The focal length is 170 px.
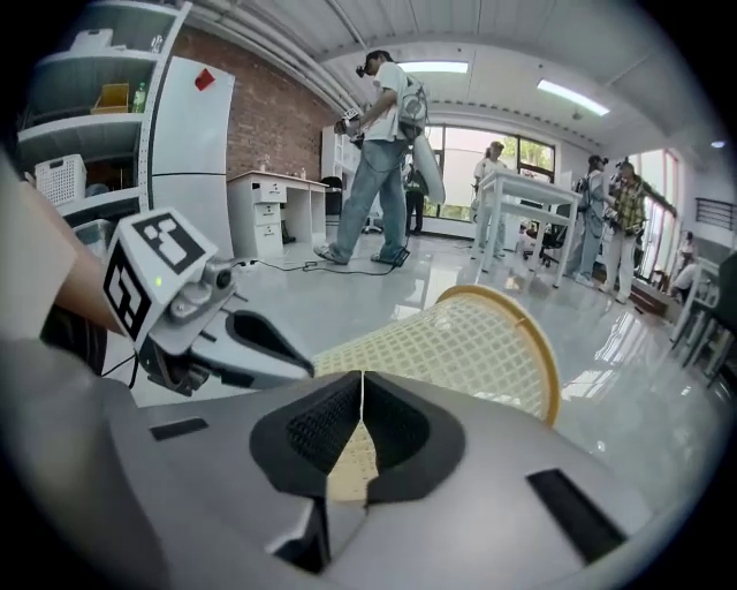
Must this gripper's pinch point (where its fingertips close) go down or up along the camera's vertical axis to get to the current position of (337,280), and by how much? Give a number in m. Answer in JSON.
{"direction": "up", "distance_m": 0.103}

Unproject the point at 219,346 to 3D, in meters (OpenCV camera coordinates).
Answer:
(-0.113, 0.044, 0.107)

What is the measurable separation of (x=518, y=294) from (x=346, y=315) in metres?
1.049

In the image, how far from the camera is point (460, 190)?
10.808 ft

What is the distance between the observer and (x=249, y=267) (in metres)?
1.054

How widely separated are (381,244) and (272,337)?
204.3cm

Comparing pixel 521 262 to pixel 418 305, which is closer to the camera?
pixel 418 305

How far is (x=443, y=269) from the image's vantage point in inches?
49.98

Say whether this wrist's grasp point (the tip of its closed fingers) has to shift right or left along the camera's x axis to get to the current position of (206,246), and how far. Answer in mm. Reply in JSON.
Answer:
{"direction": "left", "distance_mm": 138}

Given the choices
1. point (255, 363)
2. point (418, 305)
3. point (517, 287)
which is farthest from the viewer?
point (517, 287)

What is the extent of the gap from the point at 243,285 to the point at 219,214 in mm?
640

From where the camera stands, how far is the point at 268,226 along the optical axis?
4.821 ft

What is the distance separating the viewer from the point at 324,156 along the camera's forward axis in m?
2.528

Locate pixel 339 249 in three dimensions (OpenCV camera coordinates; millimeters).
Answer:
(-188, -283, 1199)

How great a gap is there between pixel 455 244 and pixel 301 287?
256.0 centimetres

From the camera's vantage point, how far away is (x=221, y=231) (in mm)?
1019

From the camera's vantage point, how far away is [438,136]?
293.2 centimetres

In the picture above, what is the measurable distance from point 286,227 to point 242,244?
2.843 ft

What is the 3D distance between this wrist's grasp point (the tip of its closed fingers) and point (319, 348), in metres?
0.403

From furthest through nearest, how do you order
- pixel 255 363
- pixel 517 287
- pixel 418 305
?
pixel 517 287, pixel 418 305, pixel 255 363

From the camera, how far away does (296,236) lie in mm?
2211

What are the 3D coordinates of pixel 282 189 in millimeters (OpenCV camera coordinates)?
(-764, -921, 1385)

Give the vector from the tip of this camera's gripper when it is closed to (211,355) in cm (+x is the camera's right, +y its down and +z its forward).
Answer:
(-10.7, -0.4, -0.8)

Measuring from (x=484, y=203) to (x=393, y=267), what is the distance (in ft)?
4.042

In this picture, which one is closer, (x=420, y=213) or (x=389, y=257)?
(x=389, y=257)

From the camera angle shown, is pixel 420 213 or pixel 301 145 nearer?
pixel 301 145

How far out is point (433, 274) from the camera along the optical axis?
111.8 centimetres
